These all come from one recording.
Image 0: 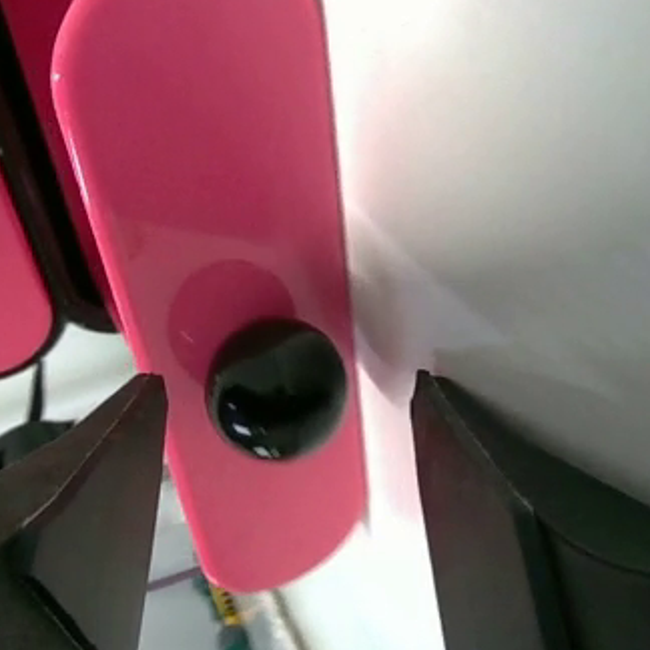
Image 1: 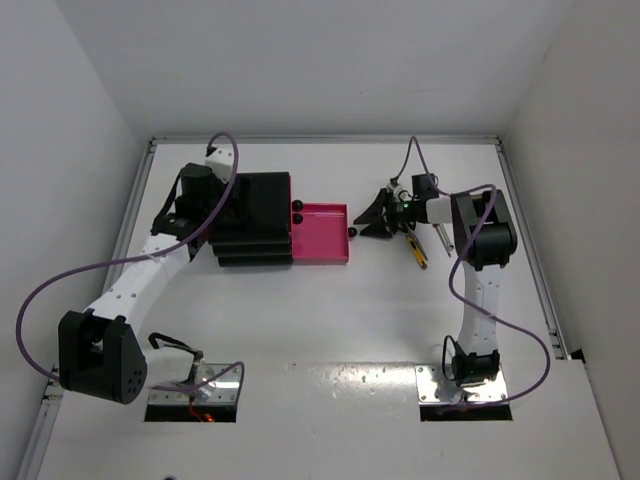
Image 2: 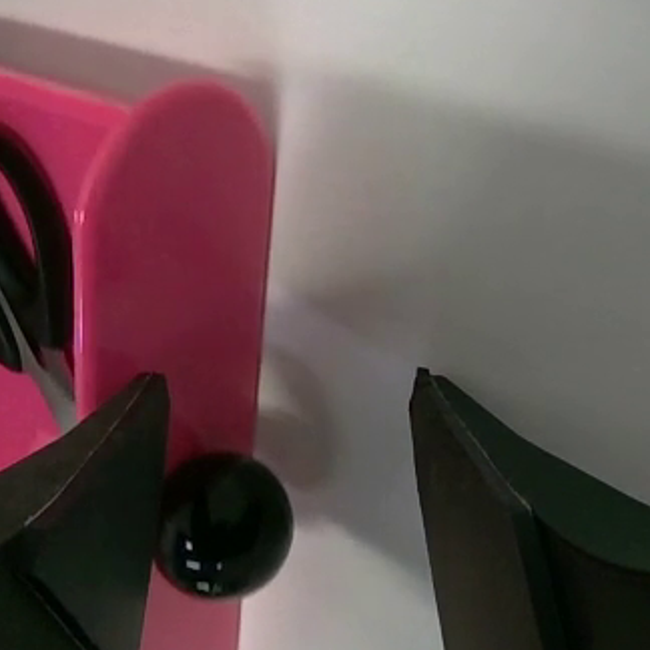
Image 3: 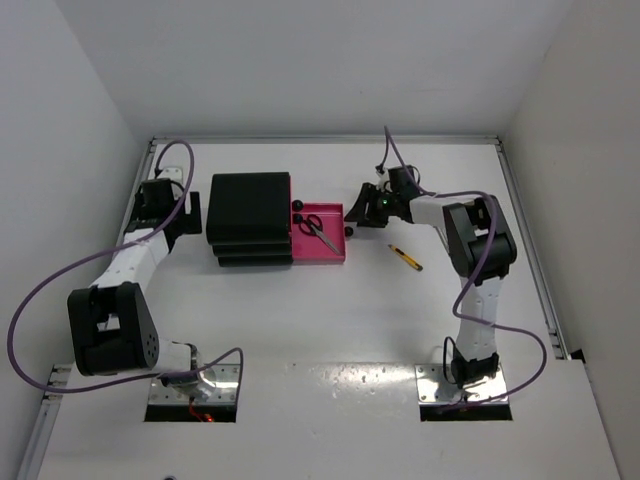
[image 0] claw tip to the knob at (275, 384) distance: 0.1 in
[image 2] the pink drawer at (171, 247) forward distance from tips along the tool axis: 0.6 in
